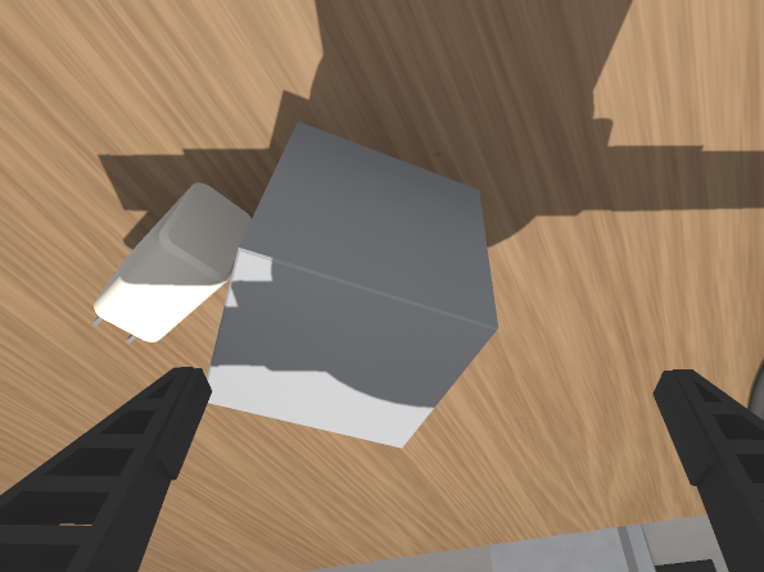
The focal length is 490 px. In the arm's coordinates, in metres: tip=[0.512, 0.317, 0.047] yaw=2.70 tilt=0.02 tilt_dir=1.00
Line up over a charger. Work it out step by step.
Charger: pixel (175, 266)
Spot straight below the gripper: (429, 358)
Offset right in the picture ≈ -0.075 m
Offset up in the picture ≈ 0.007 m
Picture right, in the arm's axes = (cos(yaw), sin(yaw)) = (cos(2.70), sin(2.70)) = (-0.904, 0.427)
Picture up, in the arm's axes = (-sin(yaw), cos(yaw)) = (-0.427, -0.904)
Move = offset right × picture right + offset up × picture up = -0.075 × (-0.904, 0.427) + 0.007 × (-0.427, -0.904) = (0.065, -0.038) m
Goal = tip + move = (0.512, 0.317) + (0.065, -0.038) = (0.577, 0.279) m
Distance to move = √(0.065² + (-0.038)²) = 0.075 m
Lined up before moving (within 0.02 m)? 0.075 ≥ 0.02, so no
